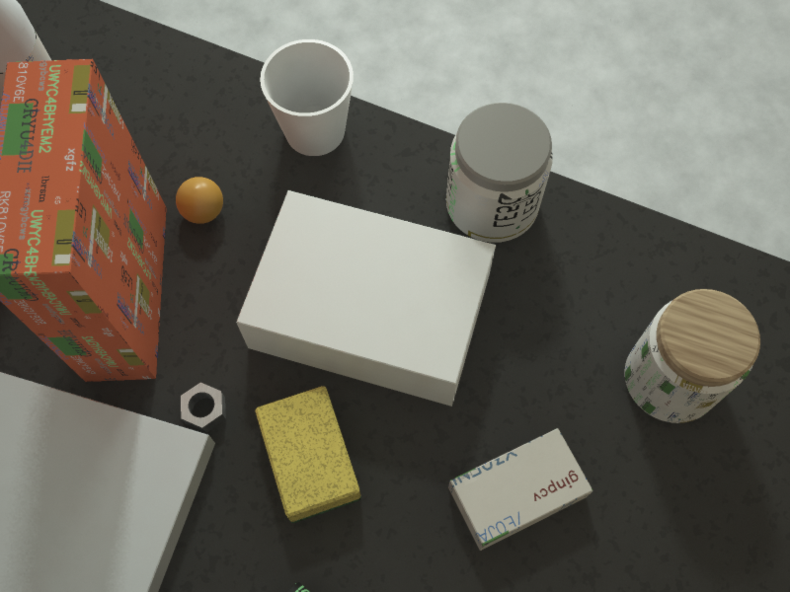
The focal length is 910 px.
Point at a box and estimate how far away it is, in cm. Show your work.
Pixel: (519, 488)
Endpoints: (463, 515), (575, 460)
Span in pixels = sqrt((575 - 463)**2 + (515 - 460)**2) = 125 px
True span ~ 9.4 cm
Depth = focal length * true span / span in pixels = 910 * 9.4 / 125 = 68.4 cm
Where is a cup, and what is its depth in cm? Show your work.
Pixel: (307, 90)
Endpoints: (289, 43), (339, 143)
Span in pixels = sqrt((339 - 289)**2 + (143 - 43)**2) = 112 px
True span ~ 9.5 cm
Depth = focal length * true span / span in pixels = 910 * 9.5 / 112 = 77.2 cm
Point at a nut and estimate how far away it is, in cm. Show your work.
Pixel: (194, 399)
Endpoints: (183, 421), (222, 394)
Span in pixels = sqrt((222 - 183)**2 + (421 - 394)**2) = 47 px
True span ~ 3.6 cm
Depth = focal length * true span / span in pixels = 910 * 3.6 / 47 = 69.7 cm
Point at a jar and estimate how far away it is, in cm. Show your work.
Pixel: (498, 172)
Endpoints: (449, 160), (545, 184)
Span in pixels = sqrt((545 - 449)**2 + (184 - 160)**2) = 99 px
True span ~ 7.8 cm
Depth = focal length * true span / span in pixels = 910 * 7.8 / 99 = 71.7 cm
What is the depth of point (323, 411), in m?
0.696
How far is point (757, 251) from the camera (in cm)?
78.2
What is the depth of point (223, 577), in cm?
68.0
